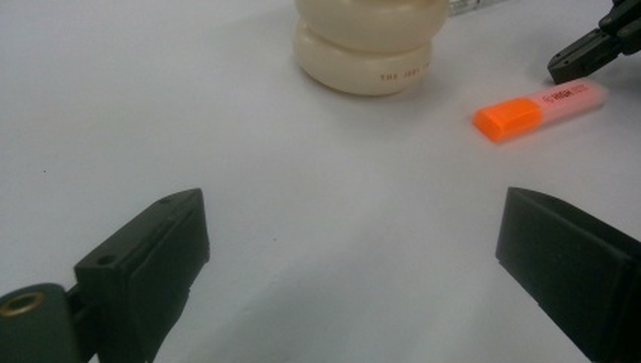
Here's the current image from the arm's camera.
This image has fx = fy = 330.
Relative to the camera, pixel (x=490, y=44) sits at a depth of 12.0 in.
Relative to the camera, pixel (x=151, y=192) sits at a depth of 6.5 in.
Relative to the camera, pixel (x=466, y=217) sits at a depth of 6.8 in.
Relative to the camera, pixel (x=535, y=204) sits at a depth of 3.1 in.
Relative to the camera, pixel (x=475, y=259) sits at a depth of 6.2 in.
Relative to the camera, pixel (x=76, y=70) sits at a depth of 8.6 in.
